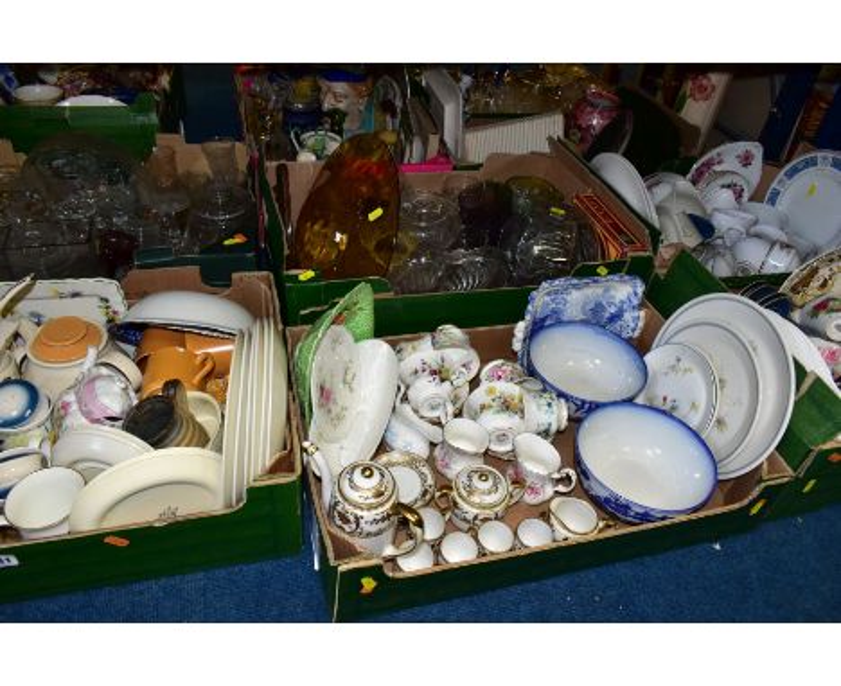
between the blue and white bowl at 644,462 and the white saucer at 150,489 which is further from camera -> That's the blue and white bowl.
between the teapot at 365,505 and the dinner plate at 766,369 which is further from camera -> That's the dinner plate.
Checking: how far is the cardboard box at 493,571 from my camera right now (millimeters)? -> The camera is 1116 mm from the cardboard box at 493,571.
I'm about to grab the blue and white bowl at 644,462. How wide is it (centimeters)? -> That'd be about 19.6 cm.
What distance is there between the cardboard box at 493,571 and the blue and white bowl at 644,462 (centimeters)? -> The distance is about 29.1 cm.
